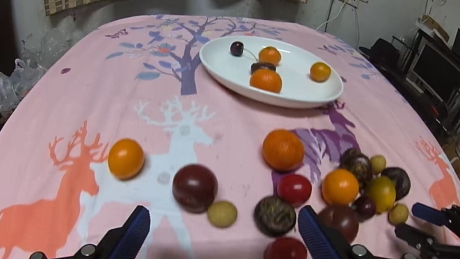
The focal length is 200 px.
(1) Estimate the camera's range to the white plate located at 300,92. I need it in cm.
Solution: 31.0cm
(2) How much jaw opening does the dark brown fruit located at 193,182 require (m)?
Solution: 0.037m
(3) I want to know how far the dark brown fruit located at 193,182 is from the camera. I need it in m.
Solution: 0.154m
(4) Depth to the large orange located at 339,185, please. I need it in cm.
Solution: 16.8cm
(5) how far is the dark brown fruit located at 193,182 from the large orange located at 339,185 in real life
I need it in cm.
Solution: 13.2cm
